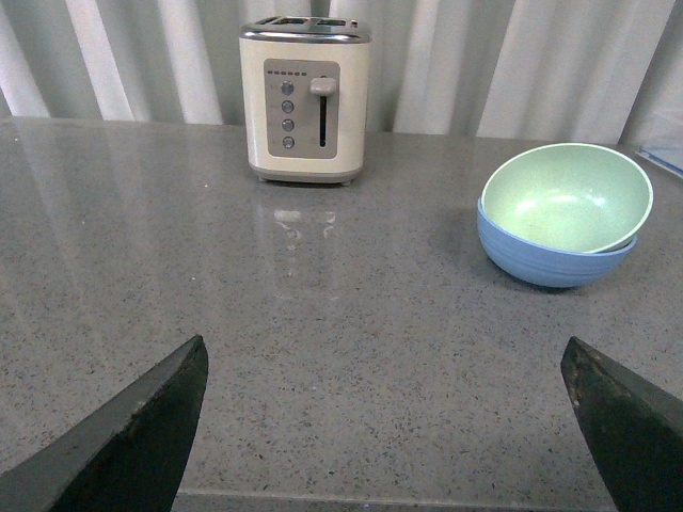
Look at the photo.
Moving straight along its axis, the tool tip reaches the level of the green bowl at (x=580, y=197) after 31.0 centimeters.
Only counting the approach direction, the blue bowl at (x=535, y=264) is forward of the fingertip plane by 22.5 centimeters.
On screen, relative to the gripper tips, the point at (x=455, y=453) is lower.
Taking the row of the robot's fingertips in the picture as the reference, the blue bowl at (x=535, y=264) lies above it.
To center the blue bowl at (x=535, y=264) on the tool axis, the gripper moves 15.2 centimeters right and 10.7 centimeters down.
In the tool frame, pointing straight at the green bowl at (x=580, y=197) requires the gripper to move down.
